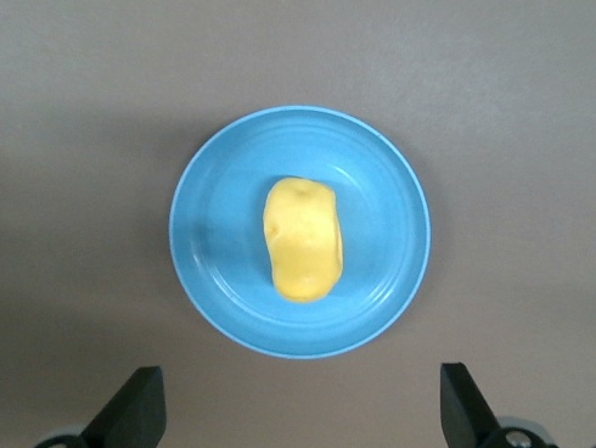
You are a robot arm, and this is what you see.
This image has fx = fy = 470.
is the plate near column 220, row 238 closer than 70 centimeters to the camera yes
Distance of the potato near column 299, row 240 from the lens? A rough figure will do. 0.32 meters
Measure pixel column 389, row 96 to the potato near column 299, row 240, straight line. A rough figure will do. 0.13 meters
